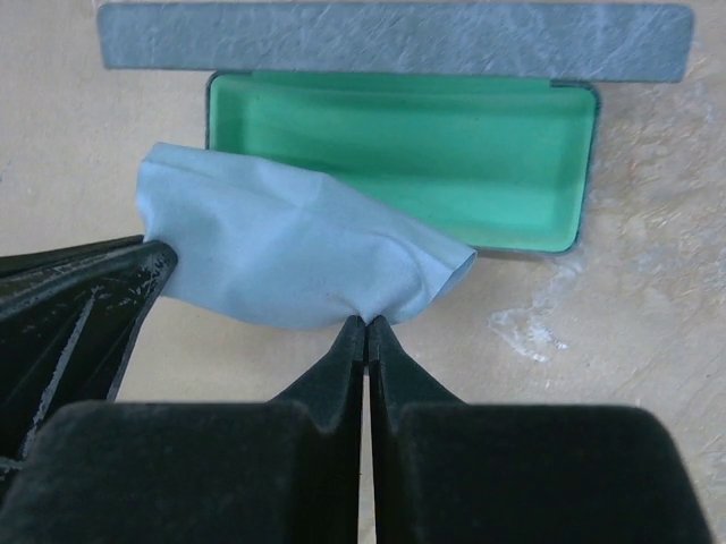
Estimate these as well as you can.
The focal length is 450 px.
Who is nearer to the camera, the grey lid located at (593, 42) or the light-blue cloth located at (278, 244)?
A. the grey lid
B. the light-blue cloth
A
